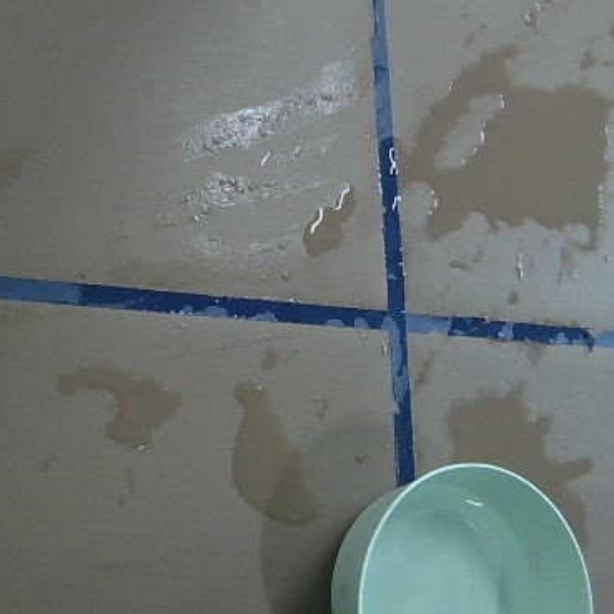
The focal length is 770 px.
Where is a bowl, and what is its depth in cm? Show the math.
Position in the image: (463, 586)
Opposite edges: (333, 579), (588, 579)
Span in the image = 588 - 333 = 255 px
Physical span ~ 11.7 cm
Distance = focal length * physical span / span in the image = 770 * 11.7 / 255 = 35.3 cm
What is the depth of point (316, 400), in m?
0.366
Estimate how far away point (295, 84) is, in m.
0.400
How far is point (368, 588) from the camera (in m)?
0.348
